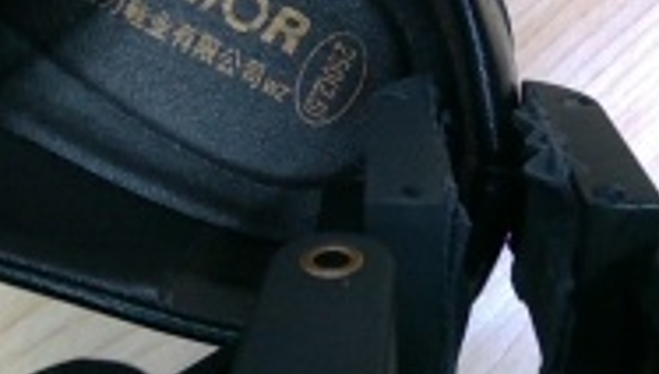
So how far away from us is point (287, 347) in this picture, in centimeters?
6.6 centimeters
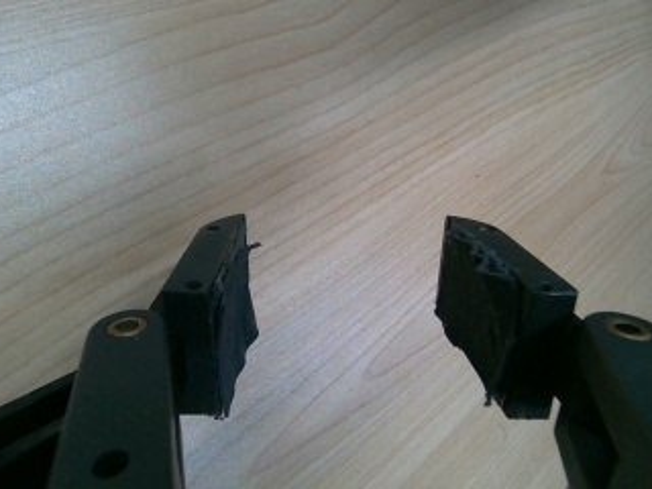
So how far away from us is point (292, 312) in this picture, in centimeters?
14.2 centimeters
